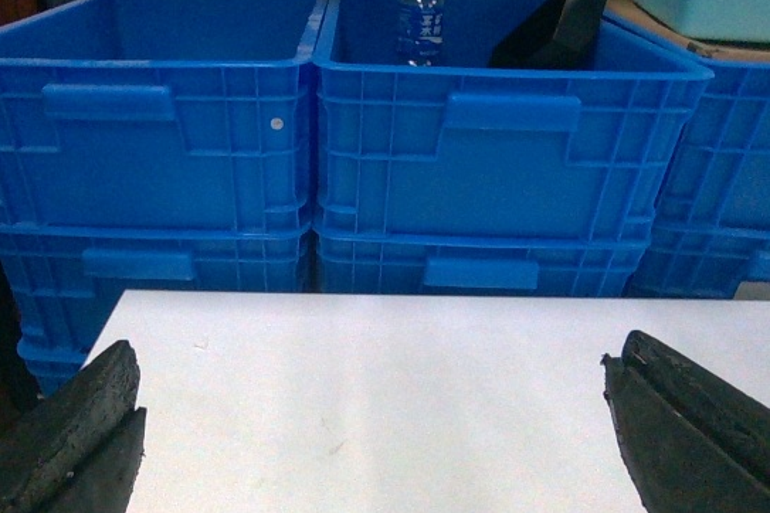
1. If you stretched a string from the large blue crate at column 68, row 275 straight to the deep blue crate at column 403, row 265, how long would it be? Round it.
32 centimetres.
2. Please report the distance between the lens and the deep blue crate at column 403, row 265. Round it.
54 centimetres.
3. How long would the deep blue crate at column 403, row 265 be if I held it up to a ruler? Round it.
30 centimetres.
